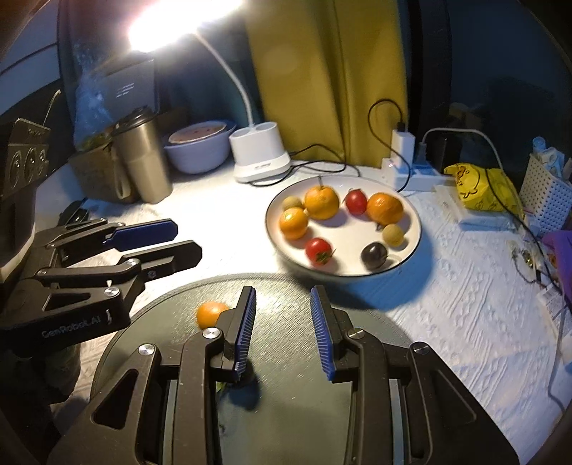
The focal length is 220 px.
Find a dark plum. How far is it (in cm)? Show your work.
Pixel: (374, 256)
Edges: (364, 265), (384, 245)
Apparent span = sqrt((384 - 364)^2 + (265 - 245)^2) = 28 px
Physical span ≈ 2.6 cm
Depth = focal length * physical span / apparent span = 220 * 2.6 / 28 = 20.4 cm
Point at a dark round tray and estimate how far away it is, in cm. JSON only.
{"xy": [298, 405], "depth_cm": 12.2}
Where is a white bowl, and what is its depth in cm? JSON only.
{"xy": [410, 246], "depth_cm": 19.5}
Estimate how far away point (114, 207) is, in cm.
35.9
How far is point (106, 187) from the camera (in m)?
0.341
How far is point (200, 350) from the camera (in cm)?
6.7
